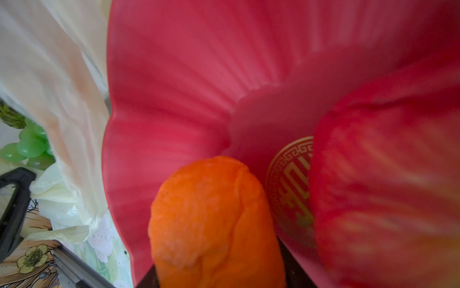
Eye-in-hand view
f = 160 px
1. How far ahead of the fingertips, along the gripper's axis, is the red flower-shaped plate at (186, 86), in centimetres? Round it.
Still 4 cm.
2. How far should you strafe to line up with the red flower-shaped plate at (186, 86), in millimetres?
Maybe 22 mm left.
